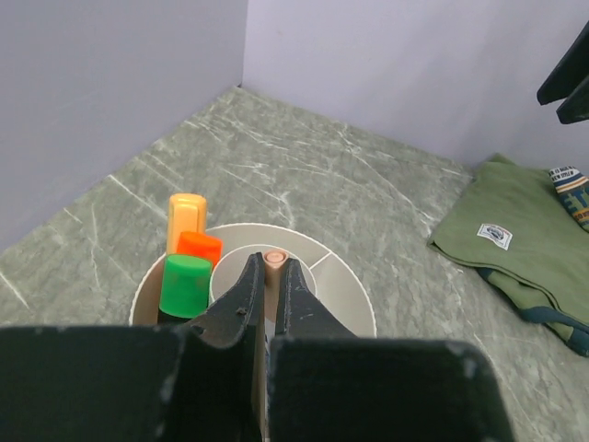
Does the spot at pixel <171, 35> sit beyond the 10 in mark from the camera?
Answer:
yep
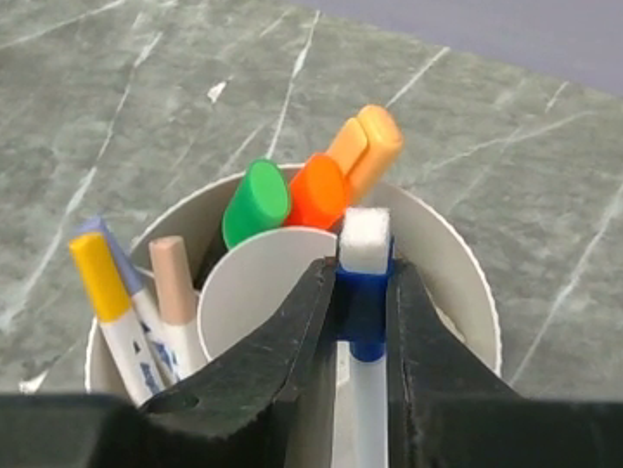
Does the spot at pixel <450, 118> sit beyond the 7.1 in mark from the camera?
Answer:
yep
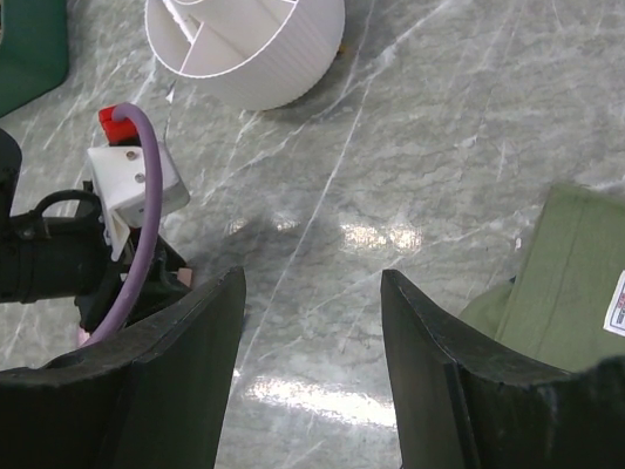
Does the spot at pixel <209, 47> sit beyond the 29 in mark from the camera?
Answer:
nope
